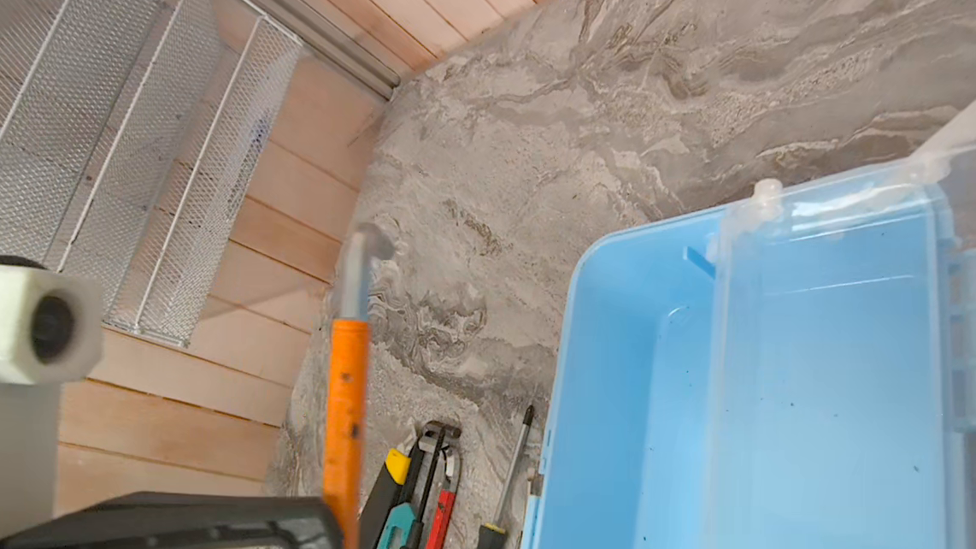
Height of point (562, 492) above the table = 2.6 inches
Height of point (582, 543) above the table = 1.9 inches
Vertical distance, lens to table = 10.4 inches
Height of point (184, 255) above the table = 6.2 inches
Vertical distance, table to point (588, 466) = 2.1 inches
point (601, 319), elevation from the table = 2.3 inches
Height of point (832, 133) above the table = 0.0 inches
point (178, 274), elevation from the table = 6.2 inches
